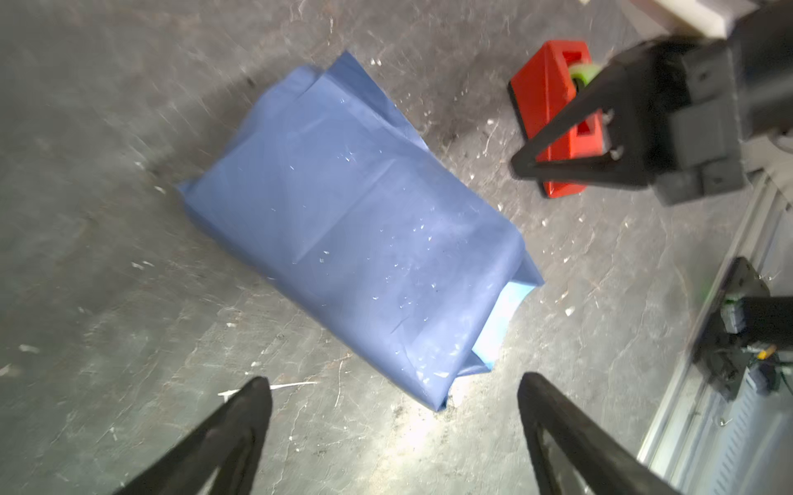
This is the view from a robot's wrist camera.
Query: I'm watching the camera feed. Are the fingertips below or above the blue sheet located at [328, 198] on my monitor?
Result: below
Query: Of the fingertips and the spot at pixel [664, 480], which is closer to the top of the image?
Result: the fingertips
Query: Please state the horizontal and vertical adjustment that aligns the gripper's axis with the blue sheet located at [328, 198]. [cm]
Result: 4.3 cm left; 2.8 cm up
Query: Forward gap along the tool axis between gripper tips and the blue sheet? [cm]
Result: 10.9 cm
